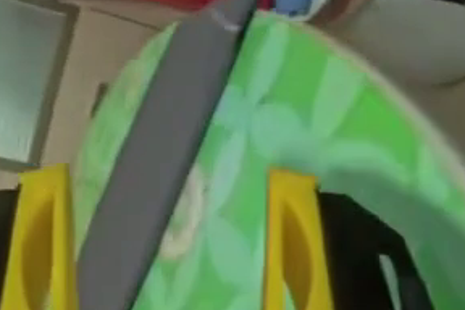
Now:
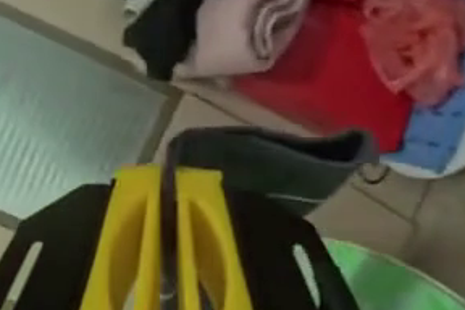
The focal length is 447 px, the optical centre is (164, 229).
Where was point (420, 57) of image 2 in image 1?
out of view
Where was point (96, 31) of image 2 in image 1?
out of view
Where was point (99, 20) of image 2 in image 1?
out of view
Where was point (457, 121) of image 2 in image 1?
out of view
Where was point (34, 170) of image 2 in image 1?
out of view
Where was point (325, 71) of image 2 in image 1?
out of view
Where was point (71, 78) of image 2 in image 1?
out of view
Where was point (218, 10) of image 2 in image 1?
out of view
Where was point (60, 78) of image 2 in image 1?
out of view
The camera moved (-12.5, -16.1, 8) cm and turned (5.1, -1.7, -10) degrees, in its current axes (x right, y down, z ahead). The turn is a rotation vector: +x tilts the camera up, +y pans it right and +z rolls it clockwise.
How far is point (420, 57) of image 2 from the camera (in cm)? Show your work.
Same point in image 1: out of view, so can't triangulate
Depth by eye ≈ 60.2 cm
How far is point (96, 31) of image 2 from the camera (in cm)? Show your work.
Same point in image 1: out of view, so can't triangulate
Depth by eye ≈ 90.2 cm
